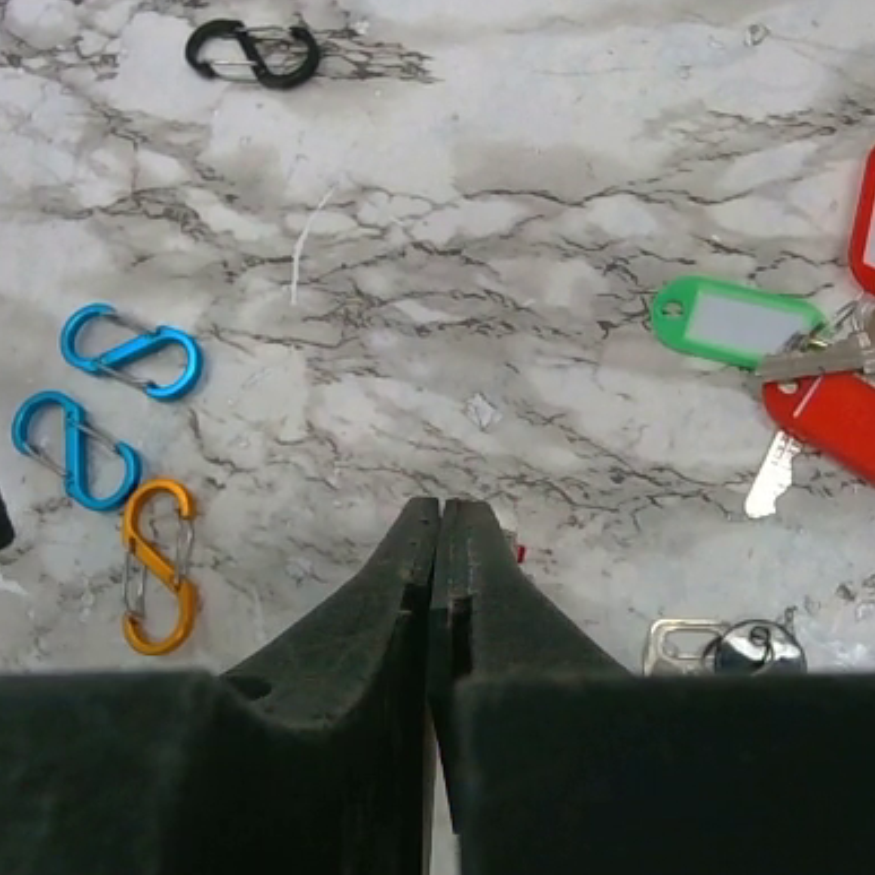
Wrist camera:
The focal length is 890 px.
For an arm entering from the right edge of the camera's view, which of the orange S-clip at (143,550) or the green tag at (720,322) is first in line?
(A) the green tag (B) the orange S-clip
(A) the green tag

If the green tag at (720,322) and the orange S-clip swapped places, which one would move rightward in the picture, the orange S-clip or the green tag at (720,322)?
(A) the orange S-clip (B) the green tag
(A) the orange S-clip

If someone accidentally deleted half the image and the black clip vanished, which half went, right or left?
(A) right (B) left
(B) left

With image rows numbered from the top starting at zero, is the row number of the orange S-clip smaller than that of the green tag at (720,322)?
(A) no (B) yes
(A) no

Treating the image as a 2D array with row 0 at the bottom, is the green tag at (720,322) in a higher-numbered row than the black clip?
(A) no (B) yes
(A) no

